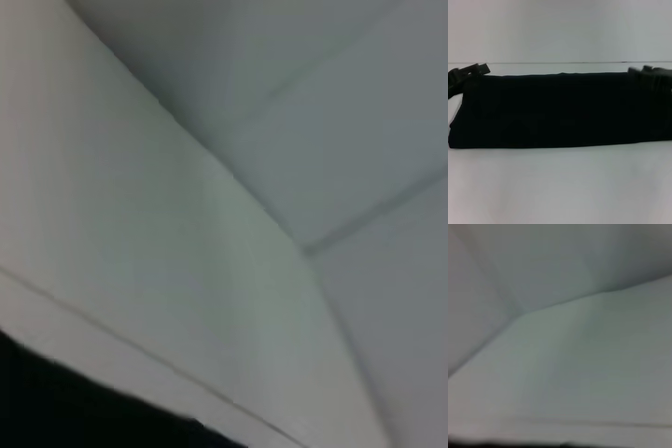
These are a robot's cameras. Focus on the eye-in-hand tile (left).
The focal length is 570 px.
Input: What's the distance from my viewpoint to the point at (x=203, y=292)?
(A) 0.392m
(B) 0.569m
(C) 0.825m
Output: B
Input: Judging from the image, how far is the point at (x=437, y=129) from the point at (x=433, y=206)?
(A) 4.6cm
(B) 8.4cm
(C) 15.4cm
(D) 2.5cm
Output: C
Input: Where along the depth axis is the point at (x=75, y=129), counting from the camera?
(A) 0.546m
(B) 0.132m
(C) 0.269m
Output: A
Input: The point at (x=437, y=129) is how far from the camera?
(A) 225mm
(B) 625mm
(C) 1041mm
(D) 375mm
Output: C
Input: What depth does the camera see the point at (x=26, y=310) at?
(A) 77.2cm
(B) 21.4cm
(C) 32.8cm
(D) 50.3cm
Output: C
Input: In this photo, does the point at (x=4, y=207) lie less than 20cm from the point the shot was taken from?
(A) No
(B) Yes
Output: A
